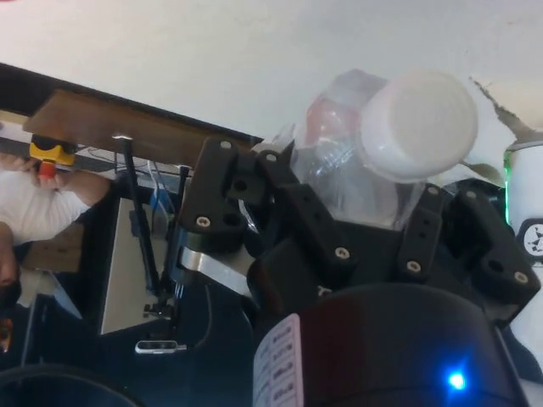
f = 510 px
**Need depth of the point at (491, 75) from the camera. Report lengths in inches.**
It's roughly 18.5 in from the lens.

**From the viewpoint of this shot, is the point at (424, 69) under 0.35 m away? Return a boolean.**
False

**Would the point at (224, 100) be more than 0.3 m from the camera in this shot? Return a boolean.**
True

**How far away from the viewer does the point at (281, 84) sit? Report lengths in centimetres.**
It's about 56.1 cm away.

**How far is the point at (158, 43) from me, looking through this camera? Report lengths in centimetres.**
Roughly 49.7 cm from the viewpoint.

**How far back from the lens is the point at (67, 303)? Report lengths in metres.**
Approximately 3.472 m.

